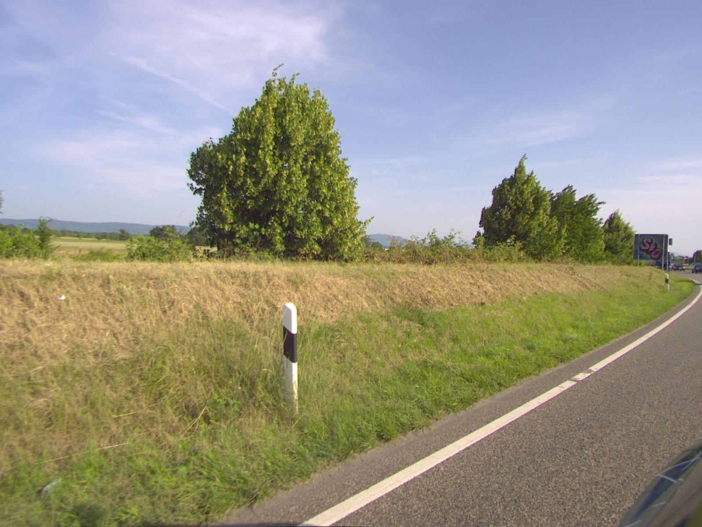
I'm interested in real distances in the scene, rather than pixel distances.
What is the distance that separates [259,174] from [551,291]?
7.86m

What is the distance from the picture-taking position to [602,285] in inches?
626

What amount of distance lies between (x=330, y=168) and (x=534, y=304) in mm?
5397

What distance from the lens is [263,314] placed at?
5.02m

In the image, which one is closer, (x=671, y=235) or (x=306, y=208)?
(x=306, y=208)

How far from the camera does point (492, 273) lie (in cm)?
1067

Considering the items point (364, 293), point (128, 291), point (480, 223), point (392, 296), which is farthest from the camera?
point (480, 223)

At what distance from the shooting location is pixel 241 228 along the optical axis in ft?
28.9

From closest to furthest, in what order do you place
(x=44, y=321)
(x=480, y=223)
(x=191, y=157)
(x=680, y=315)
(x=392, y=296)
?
(x=44, y=321) → (x=392, y=296) → (x=191, y=157) → (x=680, y=315) → (x=480, y=223)

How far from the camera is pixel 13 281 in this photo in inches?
147

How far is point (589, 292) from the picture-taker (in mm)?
13492

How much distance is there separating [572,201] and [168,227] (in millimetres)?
28590

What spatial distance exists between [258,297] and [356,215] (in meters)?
6.58

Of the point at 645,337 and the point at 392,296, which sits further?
the point at 645,337

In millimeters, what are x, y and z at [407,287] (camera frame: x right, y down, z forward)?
(970, 404, 7614)

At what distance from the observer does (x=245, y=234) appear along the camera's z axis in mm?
8183

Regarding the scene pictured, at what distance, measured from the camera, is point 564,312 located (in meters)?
10.4

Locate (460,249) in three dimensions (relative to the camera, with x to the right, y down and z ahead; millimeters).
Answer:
(3839, -478, 15652)

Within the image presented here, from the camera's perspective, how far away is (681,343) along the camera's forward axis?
8542 mm

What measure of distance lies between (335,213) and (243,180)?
2.12m

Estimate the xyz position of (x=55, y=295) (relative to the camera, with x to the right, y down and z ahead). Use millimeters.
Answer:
(-2687, 277, 3781)

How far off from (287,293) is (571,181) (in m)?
30.3

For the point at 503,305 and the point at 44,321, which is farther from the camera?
the point at 503,305
